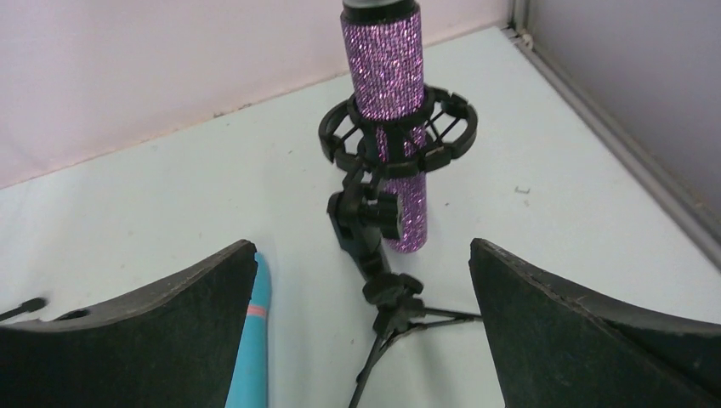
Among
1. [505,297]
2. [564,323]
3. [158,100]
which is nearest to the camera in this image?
[564,323]

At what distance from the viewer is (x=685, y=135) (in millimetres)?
357

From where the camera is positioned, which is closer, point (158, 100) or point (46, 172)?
point (158, 100)

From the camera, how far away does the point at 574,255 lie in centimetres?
32.8

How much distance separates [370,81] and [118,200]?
499mm

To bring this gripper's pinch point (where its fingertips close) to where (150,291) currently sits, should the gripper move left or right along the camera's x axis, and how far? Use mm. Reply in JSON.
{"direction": "left", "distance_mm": 53}

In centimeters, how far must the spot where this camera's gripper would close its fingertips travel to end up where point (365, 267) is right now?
4.8

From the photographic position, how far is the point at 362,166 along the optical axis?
20.7 cm

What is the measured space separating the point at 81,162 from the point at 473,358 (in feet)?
2.334

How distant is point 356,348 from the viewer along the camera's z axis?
0.325 meters

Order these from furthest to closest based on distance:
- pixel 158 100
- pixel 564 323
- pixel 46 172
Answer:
1. pixel 46 172
2. pixel 158 100
3. pixel 564 323

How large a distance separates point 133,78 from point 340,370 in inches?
20.68

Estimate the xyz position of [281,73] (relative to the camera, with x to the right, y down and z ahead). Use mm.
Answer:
(-133, -215, 593)

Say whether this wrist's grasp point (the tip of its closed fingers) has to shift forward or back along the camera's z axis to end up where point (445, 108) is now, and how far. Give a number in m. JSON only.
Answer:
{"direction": "forward", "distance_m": 0.085}

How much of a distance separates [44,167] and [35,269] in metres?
0.246

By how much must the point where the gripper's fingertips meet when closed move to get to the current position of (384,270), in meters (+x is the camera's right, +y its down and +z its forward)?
(0.012, 0.019, 0.052)

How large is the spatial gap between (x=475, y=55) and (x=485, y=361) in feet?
1.397

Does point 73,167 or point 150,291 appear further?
point 73,167

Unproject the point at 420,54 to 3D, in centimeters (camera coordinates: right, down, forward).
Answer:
(3.0, -8.0, 19.2)

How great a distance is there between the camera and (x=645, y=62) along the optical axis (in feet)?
1.245

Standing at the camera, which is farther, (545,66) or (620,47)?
(545,66)

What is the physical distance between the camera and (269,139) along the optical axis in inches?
20.84

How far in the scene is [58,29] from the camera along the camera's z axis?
48.3cm

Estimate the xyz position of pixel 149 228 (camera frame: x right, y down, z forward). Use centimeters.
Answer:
(-28.3, 3.0, 47.9)

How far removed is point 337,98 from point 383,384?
401mm

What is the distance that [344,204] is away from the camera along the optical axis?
6.77 inches

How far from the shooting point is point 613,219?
0.340 m
